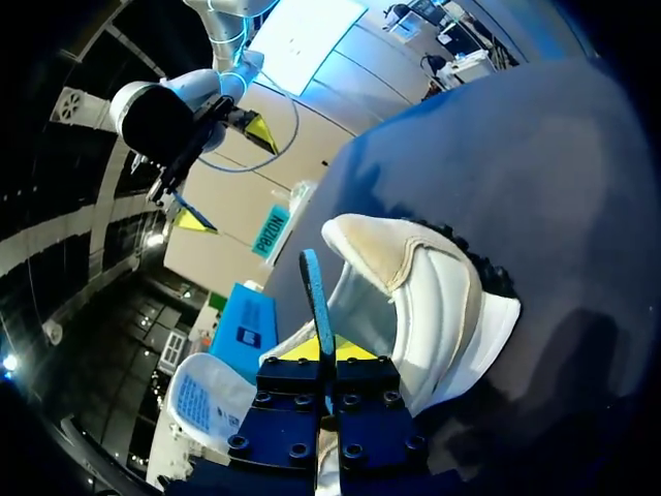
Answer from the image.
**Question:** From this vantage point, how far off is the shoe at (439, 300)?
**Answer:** Approximately 9.2 centimetres.

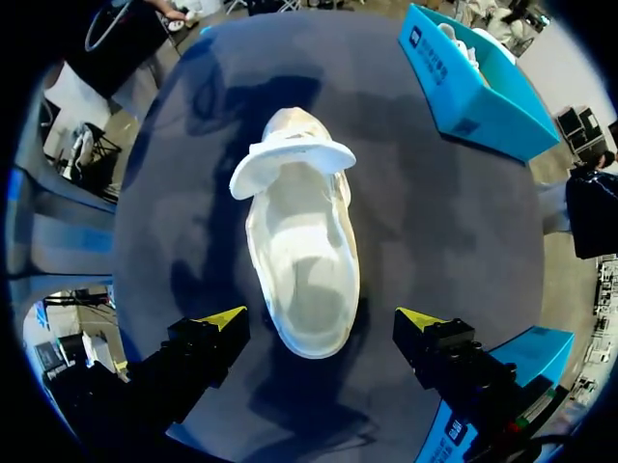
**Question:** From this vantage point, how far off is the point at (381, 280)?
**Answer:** Approximately 25.4 centimetres.

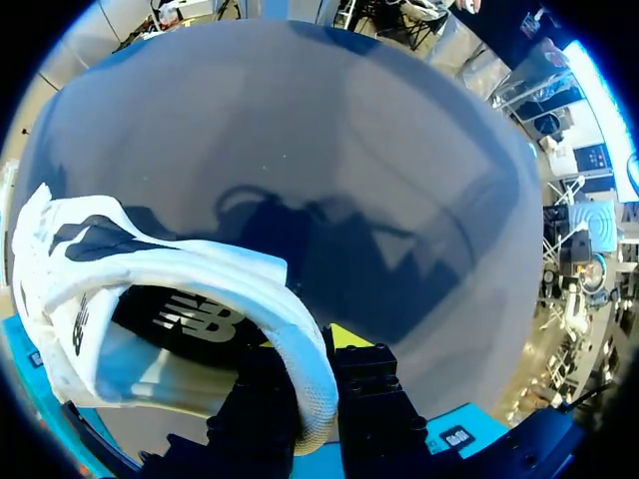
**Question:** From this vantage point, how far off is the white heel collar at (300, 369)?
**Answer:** Approximately 6.4 centimetres.

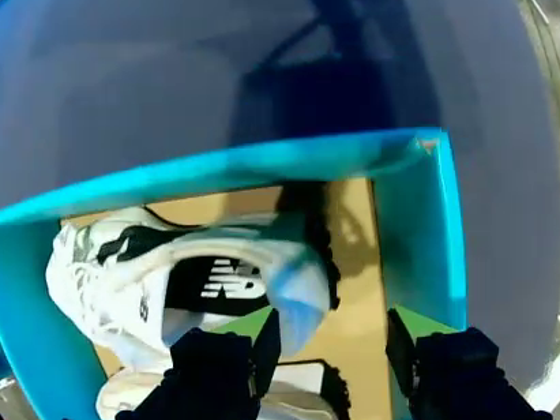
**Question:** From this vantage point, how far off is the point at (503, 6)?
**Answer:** Approximately 20.1 centimetres.

